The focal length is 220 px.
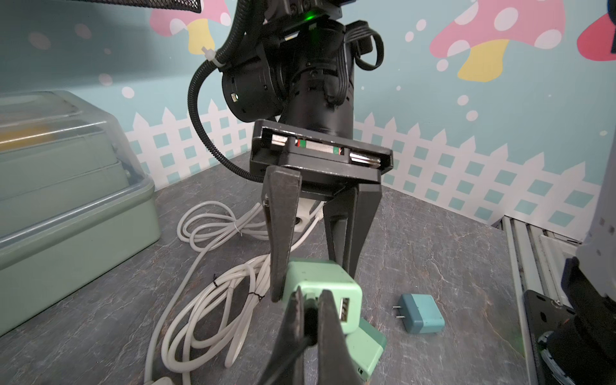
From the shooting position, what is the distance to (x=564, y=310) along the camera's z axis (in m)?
0.32

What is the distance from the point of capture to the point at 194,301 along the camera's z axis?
29.5 cm

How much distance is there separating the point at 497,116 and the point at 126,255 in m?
0.73

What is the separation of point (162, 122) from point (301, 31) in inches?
19.55

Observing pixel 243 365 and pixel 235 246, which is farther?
pixel 235 246

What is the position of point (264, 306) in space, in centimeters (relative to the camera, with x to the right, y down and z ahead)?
(-6.6, 16.0, 30.8)

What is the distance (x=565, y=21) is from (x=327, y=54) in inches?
18.52

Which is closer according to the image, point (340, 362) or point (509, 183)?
point (340, 362)

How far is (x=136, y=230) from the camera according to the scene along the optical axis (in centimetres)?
34.1

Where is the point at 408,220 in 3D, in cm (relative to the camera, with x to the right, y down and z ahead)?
(21.8, 7.1, 48.1)

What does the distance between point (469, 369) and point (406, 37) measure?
0.56m

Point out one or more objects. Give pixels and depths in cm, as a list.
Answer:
- mint adapter (320,283): 10.2 cm
- black plug (310,321): 8.6 cm

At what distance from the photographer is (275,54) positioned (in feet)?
0.64

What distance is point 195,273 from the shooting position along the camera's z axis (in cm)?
34.4

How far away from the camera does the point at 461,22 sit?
0.42 metres

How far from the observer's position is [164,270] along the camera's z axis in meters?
0.34

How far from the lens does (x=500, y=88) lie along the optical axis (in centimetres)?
42.5

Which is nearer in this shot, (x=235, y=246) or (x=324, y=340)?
(x=324, y=340)
